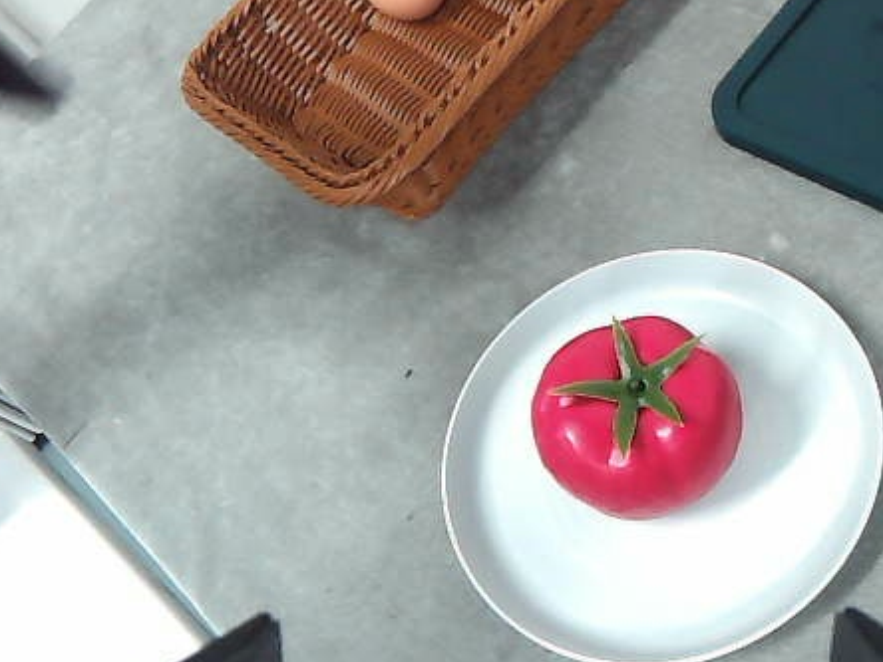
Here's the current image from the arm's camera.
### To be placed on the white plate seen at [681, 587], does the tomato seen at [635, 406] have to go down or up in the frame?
Down

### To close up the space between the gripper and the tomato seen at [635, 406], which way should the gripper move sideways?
Right

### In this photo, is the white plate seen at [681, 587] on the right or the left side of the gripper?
Right

